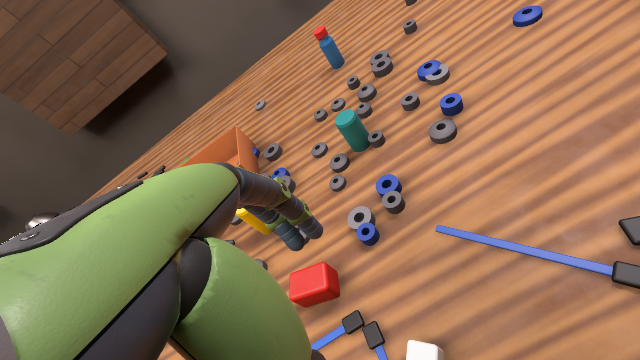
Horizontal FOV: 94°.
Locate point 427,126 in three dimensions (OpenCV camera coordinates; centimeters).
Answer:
(17.6, -8.7, 48.7)

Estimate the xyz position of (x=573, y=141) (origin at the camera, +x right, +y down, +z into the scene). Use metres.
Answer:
(0.302, -0.046, 0.355)

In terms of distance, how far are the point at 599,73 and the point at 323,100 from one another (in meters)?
0.47

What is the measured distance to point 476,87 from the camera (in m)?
0.48

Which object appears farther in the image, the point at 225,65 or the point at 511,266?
the point at 225,65

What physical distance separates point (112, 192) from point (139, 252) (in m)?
0.03

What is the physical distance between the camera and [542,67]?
1.433 ft

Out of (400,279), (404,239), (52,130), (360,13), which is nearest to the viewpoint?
(400,279)

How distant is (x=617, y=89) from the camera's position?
0.36m

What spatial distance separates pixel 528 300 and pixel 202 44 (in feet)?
4.73

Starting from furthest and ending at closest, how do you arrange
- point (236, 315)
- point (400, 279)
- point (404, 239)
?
point (404, 239) → point (400, 279) → point (236, 315)

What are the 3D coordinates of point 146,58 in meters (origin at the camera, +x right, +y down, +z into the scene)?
(-0.696, -0.487, 1.195)

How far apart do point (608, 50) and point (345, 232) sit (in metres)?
0.43

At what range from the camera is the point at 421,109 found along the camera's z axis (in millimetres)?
516

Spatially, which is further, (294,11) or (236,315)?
(294,11)

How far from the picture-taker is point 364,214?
0.43 meters

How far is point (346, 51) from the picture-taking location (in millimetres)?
778

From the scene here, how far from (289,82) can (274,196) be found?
74.2 centimetres

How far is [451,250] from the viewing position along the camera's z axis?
35.7 cm

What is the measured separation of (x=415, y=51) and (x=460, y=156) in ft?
1.01

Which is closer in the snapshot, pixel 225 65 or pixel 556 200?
pixel 556 200

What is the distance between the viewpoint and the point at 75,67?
1.14m

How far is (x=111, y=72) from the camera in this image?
46.72 inches
